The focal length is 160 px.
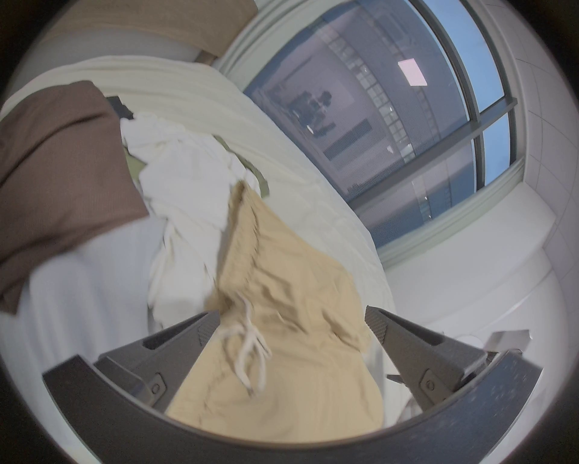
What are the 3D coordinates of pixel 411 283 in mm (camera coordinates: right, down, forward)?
(1485, 610, 1587)

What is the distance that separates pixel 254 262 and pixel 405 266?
2.199 meters

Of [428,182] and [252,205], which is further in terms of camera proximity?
[428,182]

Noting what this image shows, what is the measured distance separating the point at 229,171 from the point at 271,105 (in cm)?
109.2

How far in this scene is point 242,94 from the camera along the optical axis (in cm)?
68.5

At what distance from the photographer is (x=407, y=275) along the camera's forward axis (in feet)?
5.433

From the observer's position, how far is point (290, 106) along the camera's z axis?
0.938 meters

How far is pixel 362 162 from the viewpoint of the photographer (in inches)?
47.32

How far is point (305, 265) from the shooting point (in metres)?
0.214

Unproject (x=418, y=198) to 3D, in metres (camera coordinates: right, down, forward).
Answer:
(1.294, -0.356, 1.307)

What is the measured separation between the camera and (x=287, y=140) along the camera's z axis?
81.5 cm

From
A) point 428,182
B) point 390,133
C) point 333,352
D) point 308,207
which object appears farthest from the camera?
point 428,182

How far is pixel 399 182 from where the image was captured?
115.6cm

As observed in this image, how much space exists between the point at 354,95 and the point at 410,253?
5.855ft

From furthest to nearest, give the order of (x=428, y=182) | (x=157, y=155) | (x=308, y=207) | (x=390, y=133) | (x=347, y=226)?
(x=428, y=182), (x=390, y=133), (x=347, y=226), (x=308, y=207), (x=157, y=155)

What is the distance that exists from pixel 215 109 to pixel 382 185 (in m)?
1.386

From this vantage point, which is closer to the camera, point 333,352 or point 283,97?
point 333,352

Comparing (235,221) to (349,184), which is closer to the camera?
(235,221)

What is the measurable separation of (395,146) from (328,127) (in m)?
0.595

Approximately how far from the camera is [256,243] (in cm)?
17.2

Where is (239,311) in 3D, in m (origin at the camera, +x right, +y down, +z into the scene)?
(-0.050, 0.076, 0.139)

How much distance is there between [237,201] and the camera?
0.186 m

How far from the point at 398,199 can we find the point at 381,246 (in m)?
0.635
